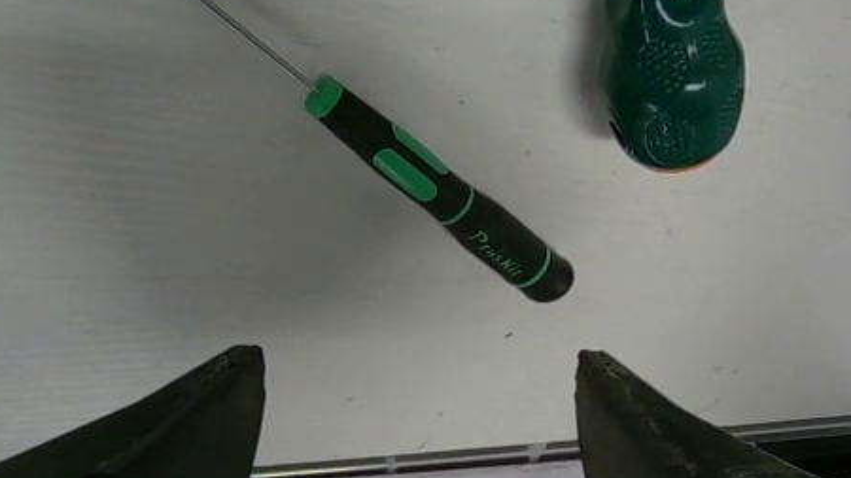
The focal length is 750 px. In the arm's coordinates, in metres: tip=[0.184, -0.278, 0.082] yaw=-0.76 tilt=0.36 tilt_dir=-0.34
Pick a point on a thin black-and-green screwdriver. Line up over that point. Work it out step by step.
Thin black-and-green screwdriver: at (422, 182)
Going straight down, the gripper lands at: (341, 179)
Error right in the picture ≈ 0.018 m
Error up in the picture ≈ 0.004 m
Picture right, in the arm's axes = (cos(yaw), sin(yaw)) = (cos(-0.76), sin(-0.76)) = (0.725, -0.689)
Picture up, in the arm's axes = (-sin(yaw), cos(yaw)) = (0.689, 0.725)
Move = error right × picture right + error up × picture up = 0.018 × (0.725, -0.689) + 0.004 × (0.689, 0.725) = (0.016, -0.010) m
Goal = tip + move = (0.184, -0.278) + (0.016, -0.010) = (0.200, -0.288) m
Length of the move = √(0.016² + (-0.010)²) = 0.019 m
Lined up before moving (within 0.02 m)? 0.019 < 0.02, so yes
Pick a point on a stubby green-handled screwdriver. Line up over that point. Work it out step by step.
Stubby green-handled screwdriver: at (670, 36)
Going straight down, the gripper lands at: (341, 179)
Error right in the picture ≈ 0.073 m
Error up in the picture ≈ 0.043 m
Picture right, in the arm's axes = (cos(yaw), sin(yaw)) = (cos(-0.76), sin(-0.76)) = (0.725, -0.689)
Picture up, in the arm's axes = (-sin(yaw), cos(yaw)) = (0.689, 0.725)
Move = error right × picture right + error up × picture up = 0.073 × (0.725, -0.689) + 0.043 × (0.689, 0.725) = (0.083, -0.019) m
Goal = tip + move = (0.184, -0.278) + (0.083, -0.019) = (0.267, -0.297) m
Length of the move = √(0.083² + (-0.019)²) = 0.085 m
Lined up before moving (within 0.02 m)? 0.085 ≥ 0.02, so no
